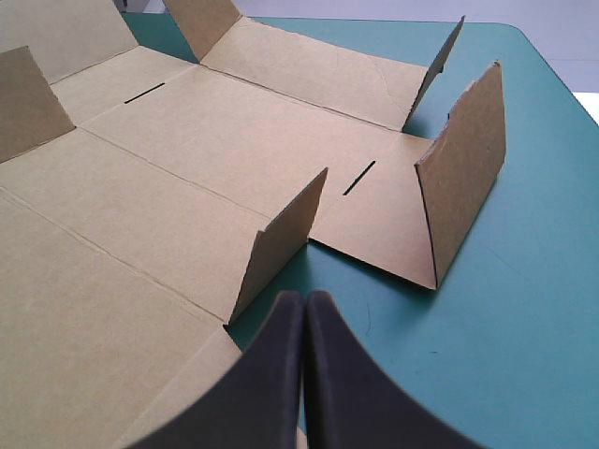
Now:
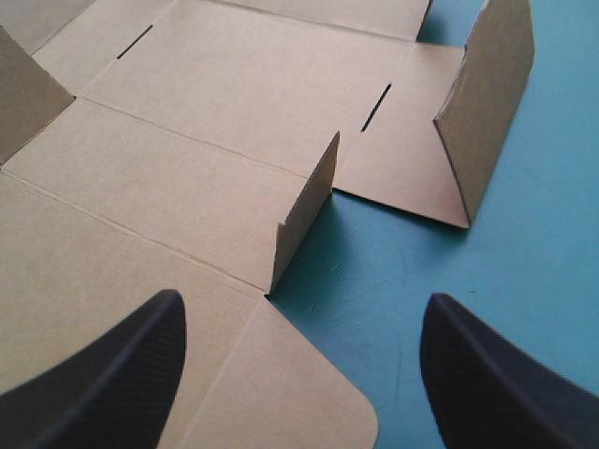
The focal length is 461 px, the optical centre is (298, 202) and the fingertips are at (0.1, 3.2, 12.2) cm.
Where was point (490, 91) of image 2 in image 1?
[466, 166]
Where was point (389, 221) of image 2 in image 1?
[360, 277]
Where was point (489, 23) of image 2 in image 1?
[470, 105]
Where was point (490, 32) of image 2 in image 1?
[470, 113]
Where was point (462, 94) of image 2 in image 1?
[442, 154]
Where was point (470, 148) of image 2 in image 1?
[444, 207]
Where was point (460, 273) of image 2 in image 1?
[424, 334]
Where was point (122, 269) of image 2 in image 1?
[79, 281]
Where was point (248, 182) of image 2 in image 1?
[227, 222]
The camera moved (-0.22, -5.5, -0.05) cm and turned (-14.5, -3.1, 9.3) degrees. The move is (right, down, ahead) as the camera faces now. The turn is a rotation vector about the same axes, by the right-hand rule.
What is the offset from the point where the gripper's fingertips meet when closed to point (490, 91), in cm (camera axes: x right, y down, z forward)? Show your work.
In image 1: (466, 166)
Lens distortion: small
Without the rotation = (466, 166) rotated by (14.5, 3.1, -9.3) degrees = (488, 10)
Shift in y = 10 − 91 = -81 px
Pixels from centre = 10 − 202 = -192 px
Depth = (focal length × move down − pixels from centre × move ahead) / shift = (461 × (-5.5) − (-192) × (-0.05)) / (-81) = (-2535.5 − 9.6) / (-81) = -2545.1 / (-81) = 31.4 cm
Right of the camera = (x − centre x) × depth / focal length = (490 − 298) × 31.4 / 461 = 13.1 cm
Down from the camera = (y − centre y) × depth / focal length = (91 − 202) × 31.4 / 461 = -7.6 cm
Offset = (right, down, depth) − fingertips = (13.1, -7.6, 31.4) − (0.1, 3.2, 12.2) = (13.0, -10.8, 19.2) cm
Between the fingers? no
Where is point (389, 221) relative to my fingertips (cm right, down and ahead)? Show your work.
In image 1: (360, 277)
Lens distortion: small
Without the rotation = (360, 277) rotated by (14.5, 3.1, -9.3) degrees = (387, 147)
Shift in y = 147 − 221 = -74 px
Pixels from centre = 147 − 202 = -55 px
Depth = (focal length × move down − pixels from centre × move ahead) / shift = (461 × (-5.5) − (-55) × (-0.05)) / (-74) = (-2535.5 − 2.75) / (-74) = -2538.25 / (-74) = 34.3 cm
Right of the camera = (x − centre x) × depth / focal length = (389 − 298) × 34.3 / 461 = 6.8 cm
Down from the camera = (y − centre y) × depth / focal length = (221 − 202) × 34.3 / 461 = 1.4 cm
Offset = (right, down, depth) − fingertips = (6.8, 1.4, 34.3) − (0.1, 3.2, 12.2) = (6.7, -1.8, 22.1) cm
Between the fingers? no
